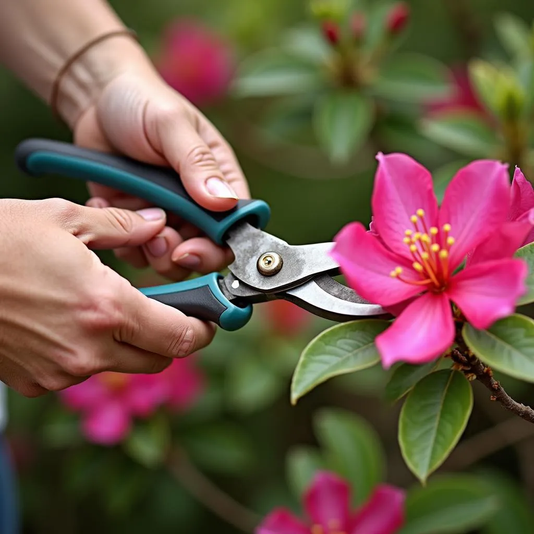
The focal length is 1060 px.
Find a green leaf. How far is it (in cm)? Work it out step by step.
Pixel: (434, 420)
Edges: (413, 472), (453, 371)
Size in the image = sqrt((453 - 413)**2 + (472 - 371)**2) = 109 px
Real size ~ 4.9 cm
Depth = focal length * real size / size in the image = 1060 * 4.9 / 109 = 47.7 cm
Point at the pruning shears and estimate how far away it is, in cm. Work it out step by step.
Pixel: (229, 227)
Edges: (23, 141), (381, 315)
Size in the image = sqrt((381 - 23)**2 + (315 - 141)**2) = 398 px
Real size ~ 20.8 cm
Depth = focal length * real size / size in the image = 1060 * 20.8 / 398 = 55.4 cm
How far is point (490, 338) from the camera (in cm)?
46.3
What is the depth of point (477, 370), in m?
0.480
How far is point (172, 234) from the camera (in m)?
0.602
